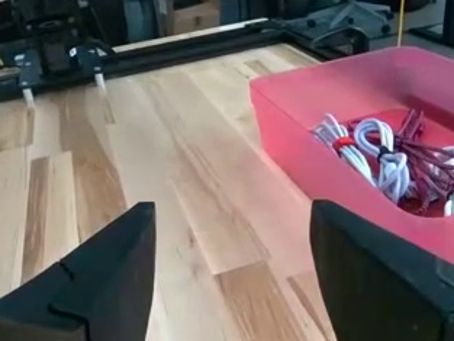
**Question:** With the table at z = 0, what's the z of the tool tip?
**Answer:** I'd estimate 0.168 meters.

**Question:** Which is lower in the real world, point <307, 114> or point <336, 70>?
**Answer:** Point <307, 114> is lower.

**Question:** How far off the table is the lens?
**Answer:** It's 0.235 meters up.

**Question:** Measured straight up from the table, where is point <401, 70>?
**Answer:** It's 0.043 meters up.

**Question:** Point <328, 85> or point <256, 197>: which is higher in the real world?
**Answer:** Point <328, 85> is higher.

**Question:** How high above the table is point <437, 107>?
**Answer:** It's 0.016 meters up.

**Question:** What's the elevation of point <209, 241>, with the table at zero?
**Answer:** It's 0.000 meters up.

